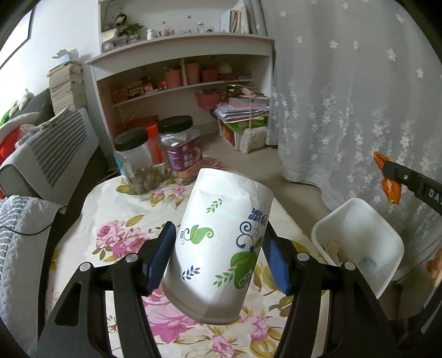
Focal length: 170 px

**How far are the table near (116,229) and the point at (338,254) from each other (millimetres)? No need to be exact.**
655 mm

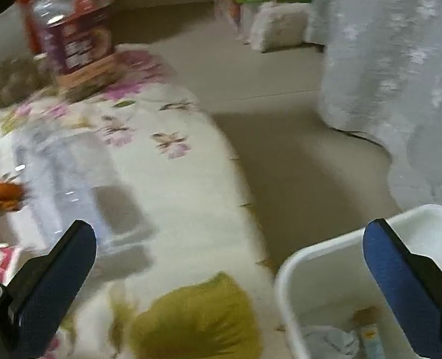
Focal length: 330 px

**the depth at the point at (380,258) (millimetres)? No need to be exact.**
98 mm

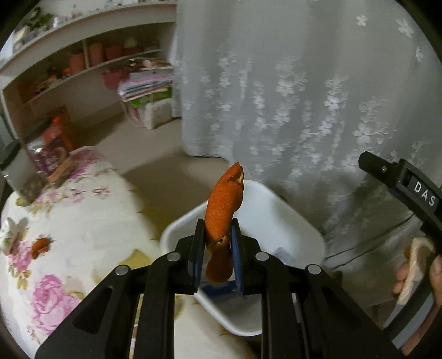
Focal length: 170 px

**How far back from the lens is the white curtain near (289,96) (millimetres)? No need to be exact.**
312 mm

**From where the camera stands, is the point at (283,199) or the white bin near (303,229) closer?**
the white bin near (303,229)

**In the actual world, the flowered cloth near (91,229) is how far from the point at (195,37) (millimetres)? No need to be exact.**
572 mm

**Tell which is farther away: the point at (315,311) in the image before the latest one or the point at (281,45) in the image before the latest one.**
the point at (281,45) in the image before the latest one

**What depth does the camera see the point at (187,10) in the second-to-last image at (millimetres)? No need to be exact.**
1145 mm

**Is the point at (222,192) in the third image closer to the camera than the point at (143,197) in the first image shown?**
yes

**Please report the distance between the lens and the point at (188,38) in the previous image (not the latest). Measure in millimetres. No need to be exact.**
1012 mm

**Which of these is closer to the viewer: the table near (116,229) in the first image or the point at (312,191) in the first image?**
the table near (116,229) in the first image

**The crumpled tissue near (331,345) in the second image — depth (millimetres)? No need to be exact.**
403 mm

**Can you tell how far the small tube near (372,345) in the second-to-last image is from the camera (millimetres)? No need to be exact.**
402 mm

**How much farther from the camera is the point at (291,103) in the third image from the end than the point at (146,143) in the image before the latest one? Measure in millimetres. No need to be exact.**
247 mm

